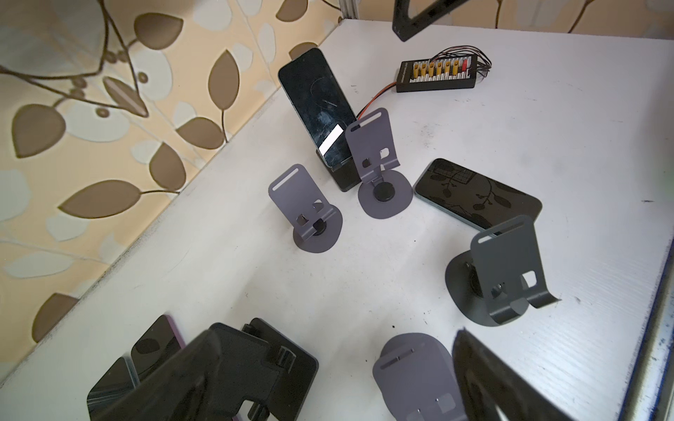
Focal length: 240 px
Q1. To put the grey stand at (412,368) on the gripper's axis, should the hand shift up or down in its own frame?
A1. down

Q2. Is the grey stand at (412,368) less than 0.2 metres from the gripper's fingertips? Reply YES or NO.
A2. YES

